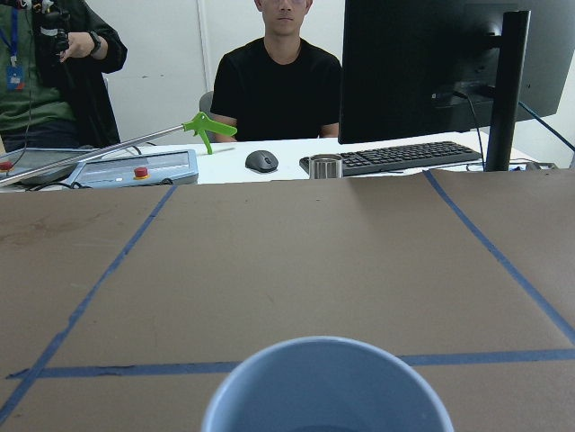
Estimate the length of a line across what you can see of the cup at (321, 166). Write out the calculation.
True size ≈ 5.4 cm
Opposite edges: (309, 166), (341, 166)
Size in pixels = 341 - 309 = 32 px
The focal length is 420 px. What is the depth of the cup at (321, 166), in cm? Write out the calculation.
Distance = focal length × true size / size in pixels = 420 × 5.4 / 32 = 70.9 cm
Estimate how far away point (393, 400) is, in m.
0.156
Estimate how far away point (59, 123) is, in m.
1.542
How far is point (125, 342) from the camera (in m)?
0.330
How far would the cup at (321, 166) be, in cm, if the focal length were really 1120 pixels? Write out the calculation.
Distance = focal length × true size / size in pixels = 1120 × 5.4 / 32 = 189.0 cm
